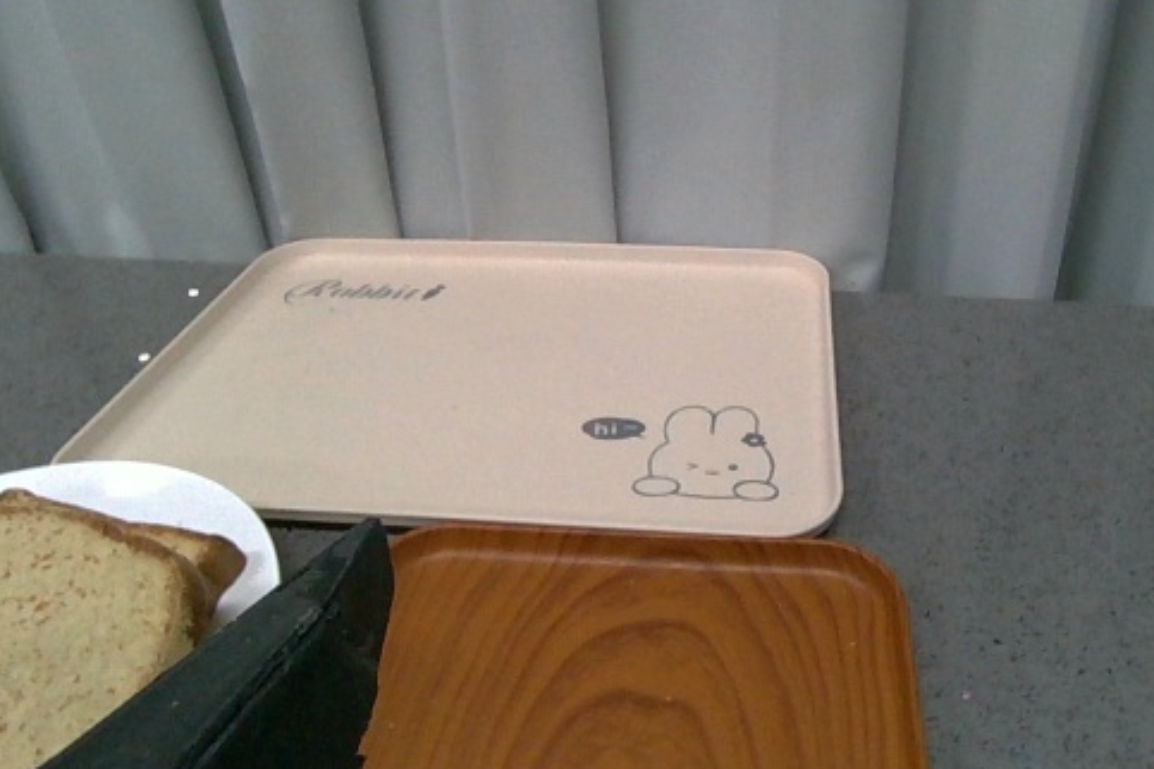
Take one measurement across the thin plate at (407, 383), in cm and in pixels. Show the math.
Actual size ≈ 38.2 cm
Edge pixels: (145, 372), (832, 395)
Size in pixels = √((832 − 145)² + (395 − 372)²) = 687 px
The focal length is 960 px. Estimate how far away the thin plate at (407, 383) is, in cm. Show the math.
Distance from the camera = focal length × actual size ÷ size in pixels = 960 × 38.2 ÷ 687 = 53.4 cm
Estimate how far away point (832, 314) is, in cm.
58.8
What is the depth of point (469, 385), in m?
0.527
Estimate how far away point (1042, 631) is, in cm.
38.1
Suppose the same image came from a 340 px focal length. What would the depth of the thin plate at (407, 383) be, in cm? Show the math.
Distance from the camera = focal length × actual size ÷ size in pixels = 340 × 38.2 ÷ 687 = 18.9 cm
